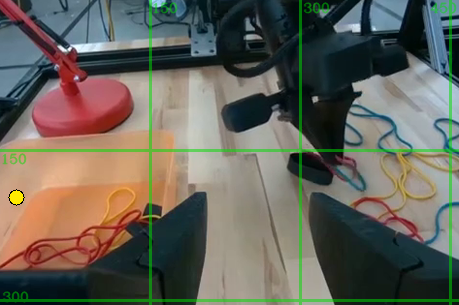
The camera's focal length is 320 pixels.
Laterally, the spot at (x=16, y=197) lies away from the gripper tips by 10in left.
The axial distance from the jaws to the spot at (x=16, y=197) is 8in.
